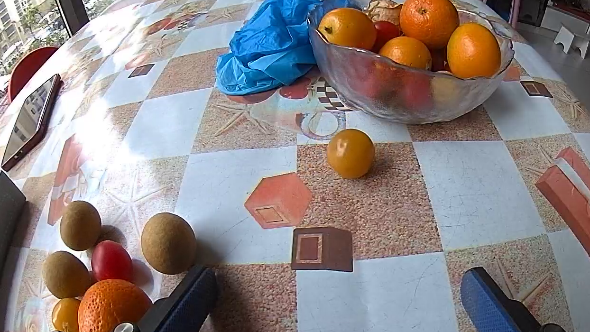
Input: Edge to edge, how wide is the small orange in cm?
Output: 2.3
Input: distance camera the small orange
[cm]
Output: 13.2
Input: Identify the one closer to the camera: the red tomato or the crumpled blue plastic bag.
Output: red tomato
